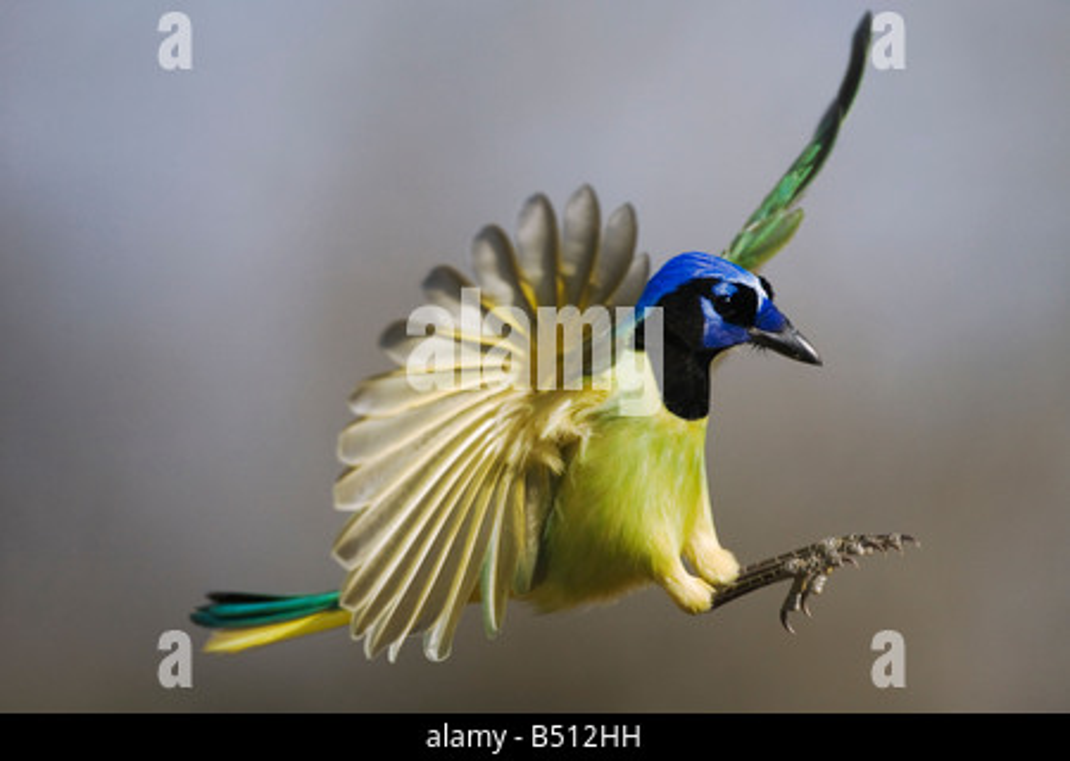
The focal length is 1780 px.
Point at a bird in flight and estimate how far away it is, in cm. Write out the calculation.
Pixel: (550, 429)
Endpoints: (215, 650), (864, 65)
Span in the image = √((864 − 215)² + (650 − 65)²) = 874 px
Physical span ≈ 23.0 cm
Depth = focal length × physical span / span in the image = 1780 × 23.0 / 874 = 46.8 cm
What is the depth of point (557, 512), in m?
0.488
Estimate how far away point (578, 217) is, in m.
0.436
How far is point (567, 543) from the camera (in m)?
0.490
